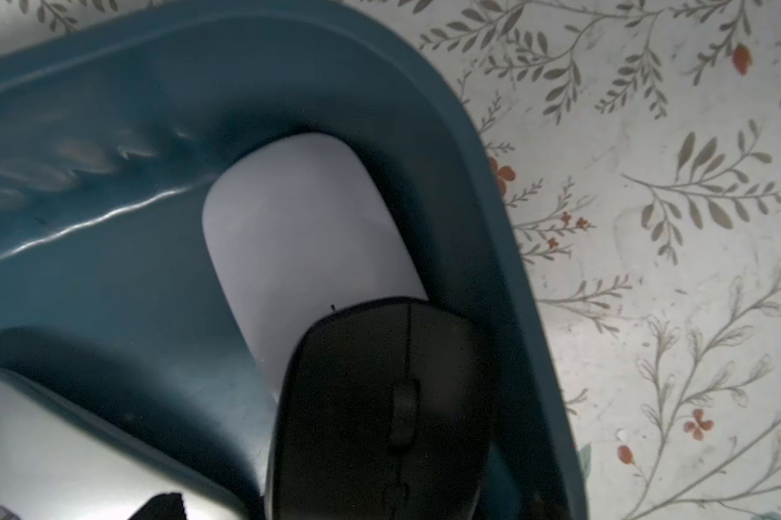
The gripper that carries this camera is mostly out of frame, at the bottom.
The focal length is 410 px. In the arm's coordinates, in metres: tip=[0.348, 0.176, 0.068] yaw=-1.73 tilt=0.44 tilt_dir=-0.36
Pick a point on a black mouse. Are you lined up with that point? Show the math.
Black mouse: at (384, 423)
Spot straight below the gripper: (358, 506)
Gap right in the image ≈ 0.006 m
Gap up in the image ≈ 0.020 m
Image right, in the arm's axes = (cos(yaw), sin(yaw)) = (cos(-1.73), sin(-1.73)) = (-0.159, -0.987)
Image up, in the arm's axes = (-sin(yaw), cos(yaw)) = (0.987, -0.159)
Move = gap right × image right + gap up × image up = 0.006 × (-0.159, -0.987) + 0.020 × (0.987, -0.159) = (0.019, -0.009) m
Goal = tip + move = (0.348, 0.176) + (0.019, -0.009) = (0.367, 0.167) m
Distance to move = √(0.019² + (-0.009)²) = 0.021 m
Lined up (within 0.02 m)? 0.021 ≥ 0.02, so no
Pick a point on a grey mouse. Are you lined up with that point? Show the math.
Grey mouse: at (21, 479)
Spot straight below the gripper: (358, 506)
Gap right in the image ≈ -0.096 m
Gap up in the image ≈ -0.004 m
Image right, in the arm's axes = (cos(yaw), sin(yaw)) = (cos(-1.73), sin(-1.73)) = (-0.159, -0.987)
Image up, in the arm's axes = (-sin(yaw), cos(yaw)) = (0.987, -0.159)
Move = gap right × image right + gap up × image up = -0.096 × (-0.159, -0.987) + (-0.004) × (0.987, -0.159) = (0.011, 0.095) m
Goal = tip + move = (0.348, 0.176) + (0.011, 0.095) = (0.359, 0.271) m
Distance to move = √(0.011² + 0.095²) = 0.096 m
Lined up (within 0.02 m)? 0.096 ≥ 0.02, so no
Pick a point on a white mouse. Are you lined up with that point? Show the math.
White mouse: at (306, 248)
Spot straight below the gripper: (358, 506)
Gap right in the image ≈ -0.014 m
Gap up in the image ≈ 0.060 m
Image right, in the arm's axes = (cos(yaw), sin(yaw)) = (cos(-1.73), sin(-1.73)) = (-0.159, -0.987)
Image up, in the arm's axes = (-sin(yaw), cos(yaw)) = (0.987, -0.159)
Move = gap right × image right + gap up × image up = -0.014 × (-0.159, -0.987) + 0.060 × (0.987, -0.159) = (0.061, 0.004) m
Goal = tip + move = (0.348, 0.176) + (0.061, 0.004) = (0.409, 0.180) m
Distance to move = √(0.061² + 0.004²) = 0.061 m
Lined up (within 0.02 m)? 0.061 ≥ 0.02, so no
